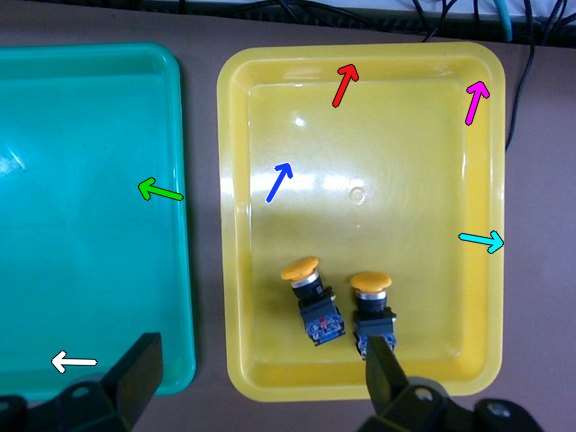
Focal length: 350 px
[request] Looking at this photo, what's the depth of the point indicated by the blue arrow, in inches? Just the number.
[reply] 13.6
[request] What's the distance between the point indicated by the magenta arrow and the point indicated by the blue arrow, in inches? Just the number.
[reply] 7.7
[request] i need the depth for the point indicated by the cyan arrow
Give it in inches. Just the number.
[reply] 12.8
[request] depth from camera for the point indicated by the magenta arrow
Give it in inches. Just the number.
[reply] 12.7
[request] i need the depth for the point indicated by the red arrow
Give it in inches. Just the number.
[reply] 12.7
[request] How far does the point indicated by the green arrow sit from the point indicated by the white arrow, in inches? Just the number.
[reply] 8.0
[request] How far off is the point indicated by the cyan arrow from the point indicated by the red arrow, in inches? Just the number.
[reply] 8.5
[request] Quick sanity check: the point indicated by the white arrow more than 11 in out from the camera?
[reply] Yep
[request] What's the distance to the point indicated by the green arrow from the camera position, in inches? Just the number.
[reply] 13.6
